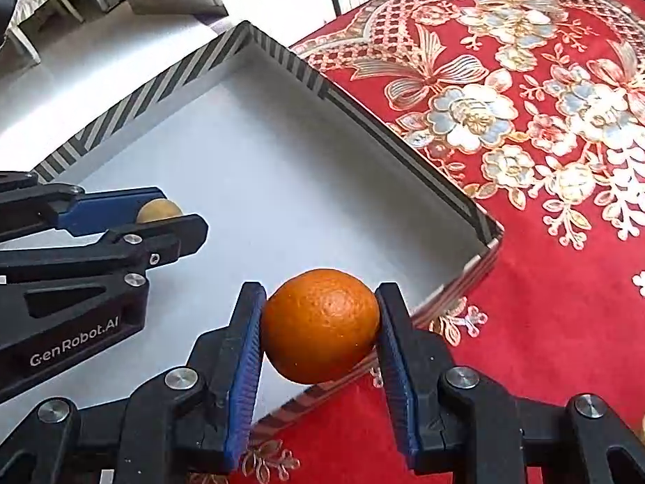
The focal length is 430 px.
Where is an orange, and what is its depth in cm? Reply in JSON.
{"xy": [321, 320], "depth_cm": 10.3}
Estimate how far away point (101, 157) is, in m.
0.284
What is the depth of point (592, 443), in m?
0.054
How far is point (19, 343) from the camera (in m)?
0.082
